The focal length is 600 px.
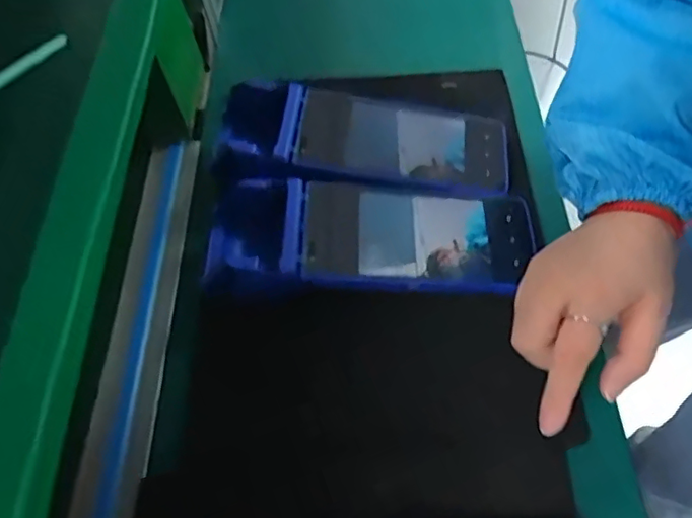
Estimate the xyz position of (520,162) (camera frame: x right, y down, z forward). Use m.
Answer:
(0.141, -0.077, 0.471)

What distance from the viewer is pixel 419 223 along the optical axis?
0.42 metres

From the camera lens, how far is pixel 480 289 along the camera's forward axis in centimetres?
39.5

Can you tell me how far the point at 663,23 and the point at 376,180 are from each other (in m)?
0.21

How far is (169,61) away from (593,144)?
0.33m

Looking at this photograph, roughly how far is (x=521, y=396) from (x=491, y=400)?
0.02m

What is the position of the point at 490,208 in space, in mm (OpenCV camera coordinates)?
(106, -37, 430)

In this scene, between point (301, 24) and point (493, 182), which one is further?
point (301, 24)

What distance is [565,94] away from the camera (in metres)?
0.35

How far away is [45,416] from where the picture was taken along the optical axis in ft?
1.03

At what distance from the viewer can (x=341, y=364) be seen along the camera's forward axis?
37.9 centimetres

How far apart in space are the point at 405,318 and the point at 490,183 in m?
0.13

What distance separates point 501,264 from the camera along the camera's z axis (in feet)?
1.33

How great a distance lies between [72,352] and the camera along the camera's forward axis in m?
0.33

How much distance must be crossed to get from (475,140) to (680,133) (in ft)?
0.57

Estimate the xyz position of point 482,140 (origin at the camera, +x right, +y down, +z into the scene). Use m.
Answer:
(0.110, -0.094, 0.471)

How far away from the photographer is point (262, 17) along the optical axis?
0.85 m

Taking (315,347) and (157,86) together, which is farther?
(157,86)

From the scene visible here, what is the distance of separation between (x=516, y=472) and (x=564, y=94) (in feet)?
0.76

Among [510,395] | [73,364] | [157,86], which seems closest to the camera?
[73,364]

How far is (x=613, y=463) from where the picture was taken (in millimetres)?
351

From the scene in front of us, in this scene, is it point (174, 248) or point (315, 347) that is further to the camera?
point (174, 248)

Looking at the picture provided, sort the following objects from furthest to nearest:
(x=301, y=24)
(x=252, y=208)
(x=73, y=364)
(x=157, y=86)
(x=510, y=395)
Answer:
(x=301, y=24), (x=157, y=86), (x=252, y=208), (x=510, y=395), (x=73, y=364)
